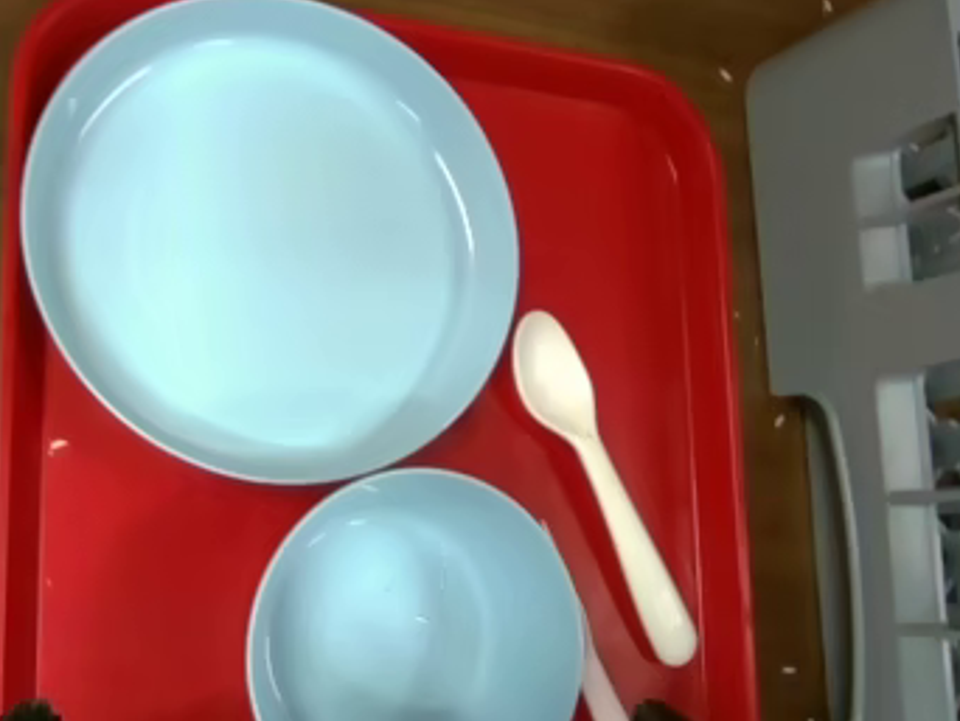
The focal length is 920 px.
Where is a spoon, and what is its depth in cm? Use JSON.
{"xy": [554, 382], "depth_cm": 37.0}
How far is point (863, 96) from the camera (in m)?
0.380
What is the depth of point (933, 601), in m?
0.352
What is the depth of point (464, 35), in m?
0.376
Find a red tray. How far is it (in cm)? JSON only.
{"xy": [136, 537], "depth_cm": 32.0}
